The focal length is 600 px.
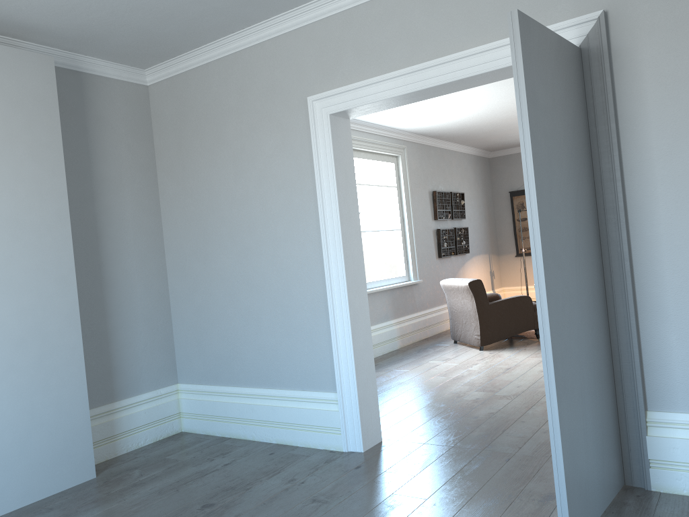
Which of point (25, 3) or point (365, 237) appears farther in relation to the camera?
point (365, 237)

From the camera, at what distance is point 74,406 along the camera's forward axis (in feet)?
11.8

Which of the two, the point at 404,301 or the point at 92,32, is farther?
the point at 404,301

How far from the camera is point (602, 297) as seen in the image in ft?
9.10

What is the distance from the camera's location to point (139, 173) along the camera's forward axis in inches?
175

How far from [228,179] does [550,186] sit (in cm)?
243

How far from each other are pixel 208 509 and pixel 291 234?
1.69 m

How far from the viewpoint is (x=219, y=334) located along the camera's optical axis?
4.30m

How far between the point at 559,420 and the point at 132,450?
121 inches

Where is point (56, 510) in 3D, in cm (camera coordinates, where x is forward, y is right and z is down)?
(320, -154, 137)

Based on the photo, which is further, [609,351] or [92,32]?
[92,32]

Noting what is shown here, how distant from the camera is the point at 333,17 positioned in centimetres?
359

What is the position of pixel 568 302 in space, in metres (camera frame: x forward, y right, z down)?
(2.42, 0.91, 0.19)

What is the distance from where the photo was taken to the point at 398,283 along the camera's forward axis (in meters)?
7.64

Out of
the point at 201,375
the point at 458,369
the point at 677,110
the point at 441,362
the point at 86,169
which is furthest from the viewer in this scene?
the point at 441,362

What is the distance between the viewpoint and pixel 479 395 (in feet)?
15.4

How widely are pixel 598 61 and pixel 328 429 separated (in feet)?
8.42

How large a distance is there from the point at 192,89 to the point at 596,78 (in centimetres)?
277

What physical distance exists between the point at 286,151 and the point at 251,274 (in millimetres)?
872

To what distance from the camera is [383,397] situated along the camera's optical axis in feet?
16.2

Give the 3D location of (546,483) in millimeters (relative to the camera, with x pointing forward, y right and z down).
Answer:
(2906, 982, 1115)

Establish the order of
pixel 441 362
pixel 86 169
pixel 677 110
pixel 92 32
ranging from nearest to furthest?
pixel 677 110
pixel 92 32
pixel 86 169
pixel 441 362

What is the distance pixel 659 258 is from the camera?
2.68 metres
